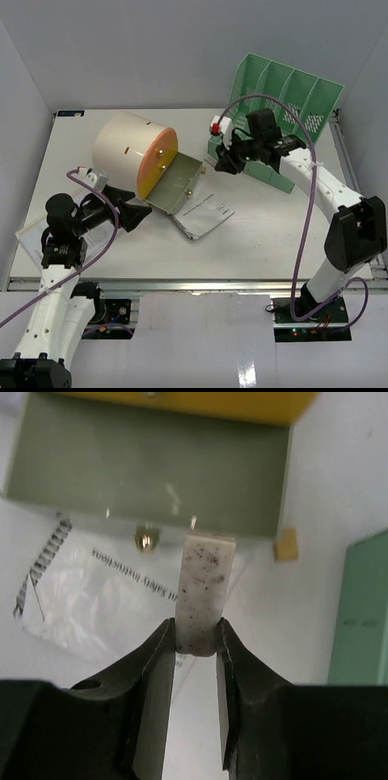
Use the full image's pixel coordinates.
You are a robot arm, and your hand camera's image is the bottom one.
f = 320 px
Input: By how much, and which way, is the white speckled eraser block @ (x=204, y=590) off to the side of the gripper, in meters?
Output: 0.004 m to the right
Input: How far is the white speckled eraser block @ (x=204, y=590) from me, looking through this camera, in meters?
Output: About 0.139 m
